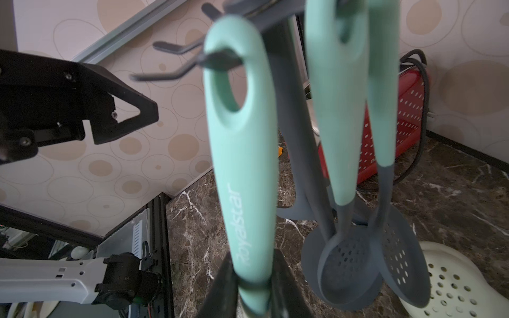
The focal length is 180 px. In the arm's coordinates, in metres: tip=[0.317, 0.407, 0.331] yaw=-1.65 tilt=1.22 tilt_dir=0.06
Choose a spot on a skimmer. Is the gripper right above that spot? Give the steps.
Skimmer: at (242, 165)
Where the gripper would land: (254, 259)
Gap right in the picture ≈ 0.019 m (as if seen from straight overhead; perspective puts the point's pixel left of the landing spot)
Gap up in the picture ≈ 0.009 m
Picture right, in the arm's axes = (cos(yaw), sin(yaw)) = (cos(-1.65), sin(-1.65)) = (-0.079, -0.997)
Picture up, in the arm's axes = (-sin(yaw), cos(yaw)) = (0.997, -0.079)
Move = gap right · picture right + gap up · picture up = 0.019 · (-0.079, -0.997) + 0.009 · (0.997, -0.079) = (0.007, -0.020) m
Target = tip + move = (0.317, 0.407) + (0.007, -0.020) = (0.324, 0.387) m
Length of the move = √(0.007² + (-0.020)²) = 0.021 m
Lined up (within 0.02 m)? 0.021 ≥ 0.02, so no
